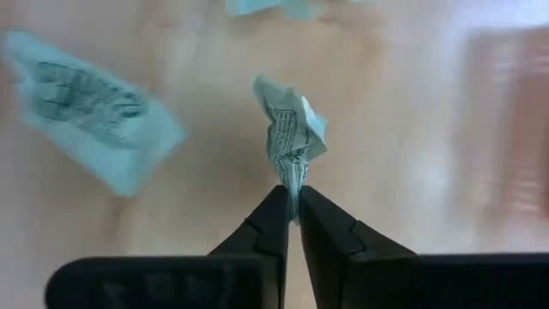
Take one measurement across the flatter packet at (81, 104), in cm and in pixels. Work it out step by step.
True size ~ 2.6 cm
Edges: (53, 140), (106, 72)
Size in the image = sqrt((106 - 53)**2 + (140 - 72)**2) = 86 px
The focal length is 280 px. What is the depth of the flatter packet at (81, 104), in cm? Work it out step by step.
Distance = focal length * true size / size in the image = 280 * 2.6 / 86 = 8.5 cm
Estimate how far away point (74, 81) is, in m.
0.085
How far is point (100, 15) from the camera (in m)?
0.092
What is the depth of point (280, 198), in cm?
9.3
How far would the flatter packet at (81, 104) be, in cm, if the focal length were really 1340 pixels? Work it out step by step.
Distance = focal length * true size / size in the image = 1340 * 2.6 / 86 = 40.5 cm
